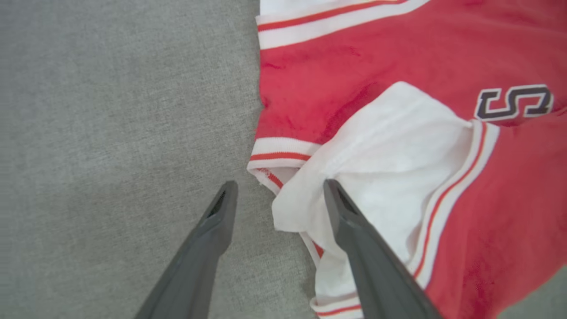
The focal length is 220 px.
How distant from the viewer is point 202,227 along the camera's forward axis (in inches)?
3.03

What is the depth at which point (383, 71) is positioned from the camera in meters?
0.160

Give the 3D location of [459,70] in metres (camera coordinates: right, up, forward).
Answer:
(0.134, 0.061, 0.160)

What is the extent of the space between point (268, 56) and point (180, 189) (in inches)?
4.67

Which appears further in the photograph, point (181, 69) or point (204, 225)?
point (181, 69)

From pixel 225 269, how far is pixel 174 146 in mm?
95

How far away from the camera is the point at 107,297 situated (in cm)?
14.7

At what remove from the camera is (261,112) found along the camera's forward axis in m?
0.163

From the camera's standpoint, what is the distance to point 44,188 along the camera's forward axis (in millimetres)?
164

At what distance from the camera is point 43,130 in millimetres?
174

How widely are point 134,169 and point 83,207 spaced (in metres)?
0.049

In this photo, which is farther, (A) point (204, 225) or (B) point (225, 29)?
(B) point (225, 29)

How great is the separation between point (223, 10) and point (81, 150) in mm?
164

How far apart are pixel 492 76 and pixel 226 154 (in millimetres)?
210

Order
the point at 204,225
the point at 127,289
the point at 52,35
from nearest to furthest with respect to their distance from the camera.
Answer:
the point at 204,225
the point at 127,289
the point at 52,35

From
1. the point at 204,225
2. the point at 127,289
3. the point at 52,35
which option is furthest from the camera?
the point at 52,35

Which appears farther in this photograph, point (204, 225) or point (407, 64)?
point (407, 64)

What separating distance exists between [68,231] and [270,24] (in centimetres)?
22.0

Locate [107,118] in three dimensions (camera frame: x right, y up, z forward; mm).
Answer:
(-140, 26, 171)

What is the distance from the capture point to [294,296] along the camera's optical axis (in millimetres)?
144

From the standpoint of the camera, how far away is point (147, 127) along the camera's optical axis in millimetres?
168

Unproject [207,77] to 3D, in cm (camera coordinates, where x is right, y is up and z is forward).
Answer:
(-6.0, 5.9, 17.5)

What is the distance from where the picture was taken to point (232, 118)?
167mm
